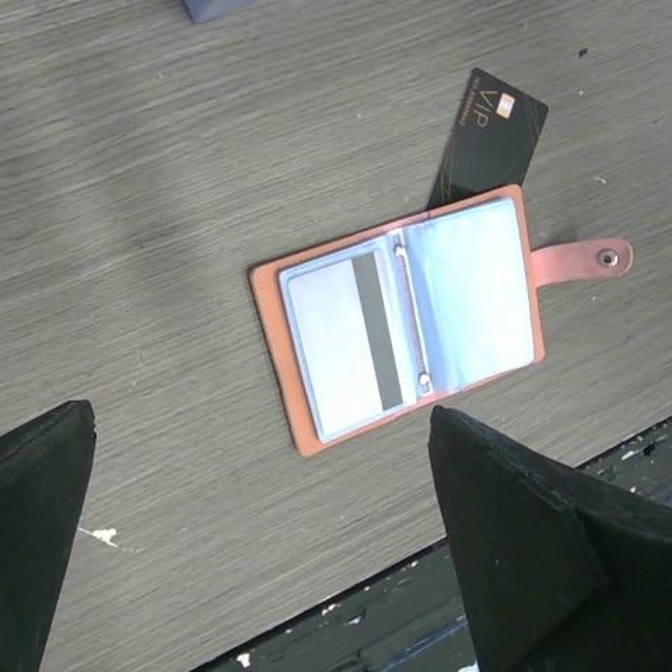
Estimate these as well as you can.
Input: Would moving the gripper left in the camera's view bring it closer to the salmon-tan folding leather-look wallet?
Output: No
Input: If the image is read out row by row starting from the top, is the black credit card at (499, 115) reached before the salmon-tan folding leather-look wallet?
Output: Yes
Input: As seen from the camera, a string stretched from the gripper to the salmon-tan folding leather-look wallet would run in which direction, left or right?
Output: Right
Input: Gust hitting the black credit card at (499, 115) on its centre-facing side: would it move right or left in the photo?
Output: Right
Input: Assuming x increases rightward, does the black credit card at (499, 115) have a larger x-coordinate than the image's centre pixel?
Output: Yes
